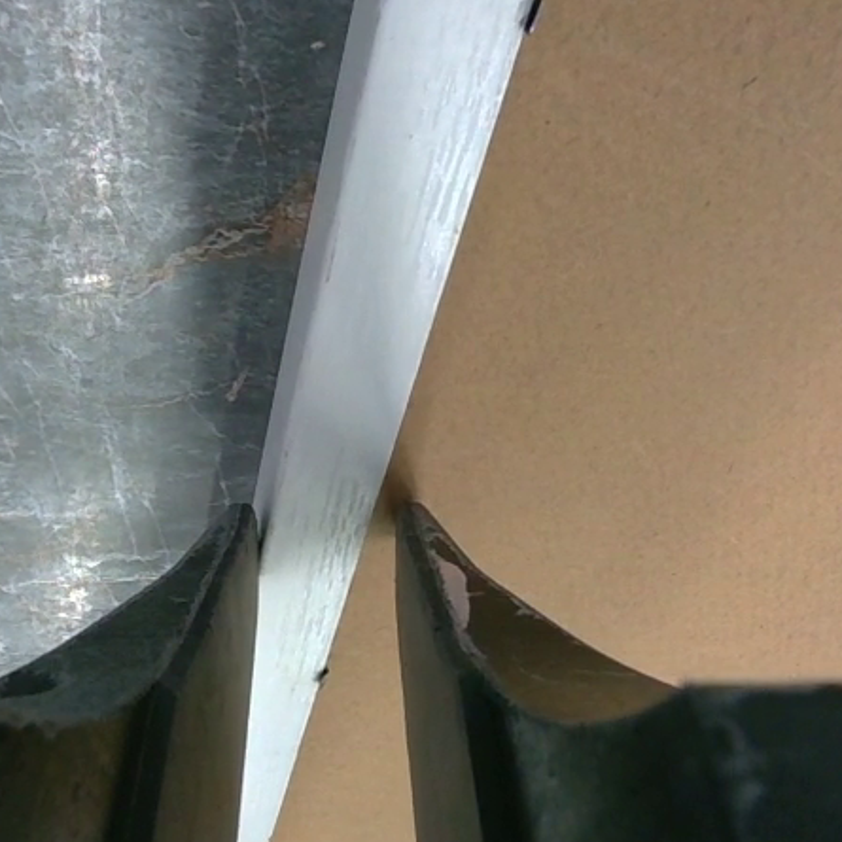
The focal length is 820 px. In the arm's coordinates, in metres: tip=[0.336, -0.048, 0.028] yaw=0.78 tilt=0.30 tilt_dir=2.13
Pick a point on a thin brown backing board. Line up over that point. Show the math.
Thin brown backing board: pixel (767, 426)
Going straight down, the gripper lands at: (326, 521)
Offset right in the picture: about 0.081 m
Offset up in the picture: about 0.014 m
Picture right, in the arm's axes = (cos(yaw), sin(yaw)) = (cos(0.78), sin(0.78)) = (0.711, 0.703)
Picture up, in the arm's axes = (-sin(yaw), cos(yaw)) = (-0.703, 0.711)
Move = offset right * picture right + offset up * picture up = 0.081 * (0.711, 0.703) + 0.014 * (-0.703, 0.711) = (0.048, 0.067) m
Goal = tip + move = (0.336, -0.048) + (0.048, 0.067) = (0.384, 0.019) m
Length of the move = sqrt(0.048^2 + 0.067^2) = 0.082 m
Lined up before moving (within 0.02 m)? 0.082 >= 0.02, so no
